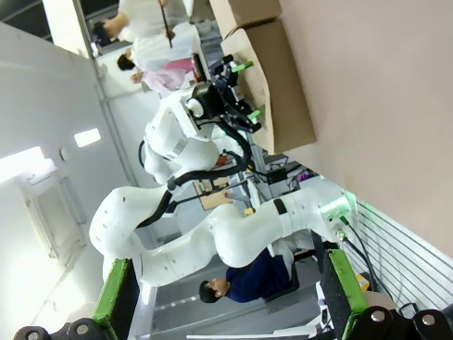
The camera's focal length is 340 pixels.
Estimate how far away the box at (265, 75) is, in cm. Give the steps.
Real span ≈ 23.4 cm
Opposite edges: (249, 28), (290, 149)
Span in pixels = √((290 - 249)² + (149 - 28)²) = 128 px
Distance from the camera = focal length · real span / span in pixels = 340 · 23.4 / 128 = 62.2 cm
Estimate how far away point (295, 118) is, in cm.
60.2
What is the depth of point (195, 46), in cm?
229.9
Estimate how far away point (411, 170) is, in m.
0.329
